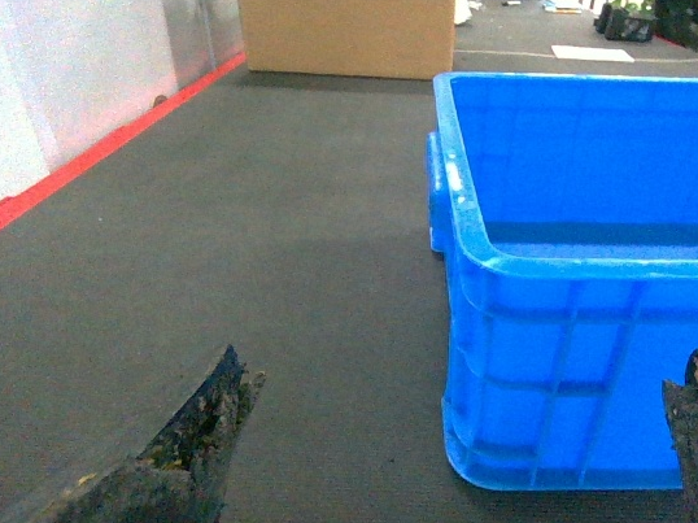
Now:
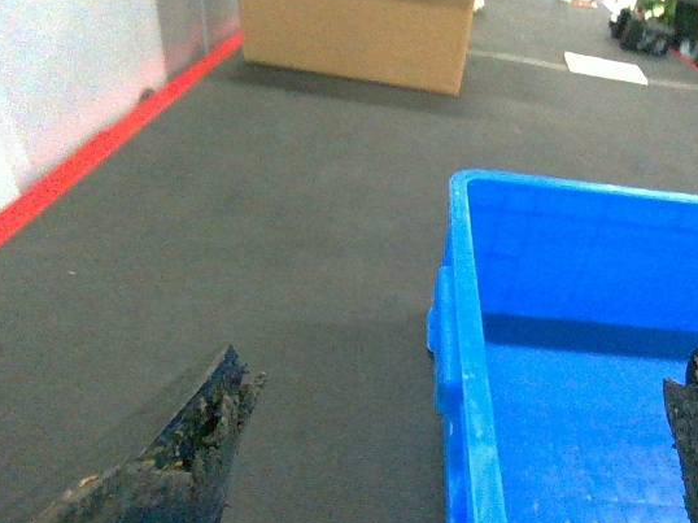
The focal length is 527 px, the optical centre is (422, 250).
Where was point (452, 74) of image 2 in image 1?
[442, 59]
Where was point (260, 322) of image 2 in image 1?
[273, 244]
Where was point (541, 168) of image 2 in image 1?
hidden
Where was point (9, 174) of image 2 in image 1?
[40, 155]
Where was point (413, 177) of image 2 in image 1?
[411, 138]
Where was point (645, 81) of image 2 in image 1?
[631, 59]
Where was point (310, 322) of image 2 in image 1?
[320, 241]
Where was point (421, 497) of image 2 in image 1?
[430, 355]
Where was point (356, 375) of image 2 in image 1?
[364, 274]
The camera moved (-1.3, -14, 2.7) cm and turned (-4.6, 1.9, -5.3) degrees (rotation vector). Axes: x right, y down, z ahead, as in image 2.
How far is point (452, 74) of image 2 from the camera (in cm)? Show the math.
Same point in image 1: (442, 59)
Lens distortion: small
Corrected for the turn = (442, 59) rotated by (4.6, -1.9, 5.3) degrees = (445, 12)
Disparity in y = 12 − 74 = -62 px
Pixels from centre = 12 − 250 = -238 px
Depth = (focal length × move down − pixels from centre × move ahead) ÷ disparity = (527 × (-14) − (-238) × 2.7) ÷ (-62) = (-7378 − (-642.6)) ÷ (-62) = -6735.4 ÷ (-62) = 108.6 cm
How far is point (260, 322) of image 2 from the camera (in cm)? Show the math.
Same point in image 1: (273, 244)
Lens distortion: small
Corrected for the turn = (273, 244) rotated by (4.6, -1.9, 5.3) degrees = (256, 187)
Disparity in y = 187 − 322 = -135 px
Pixels from centre = 187 − 250 = -63 px
Depth = (focal length × move down − pixels from centre × move ahead) ÷ disparity = (527 × (-14) − (-63) × 2.7) ÷ (-135) = (-7378 − (-170.1)) ÷ (-135) = -7207.9 ÷ (-135) = 53.4 cm
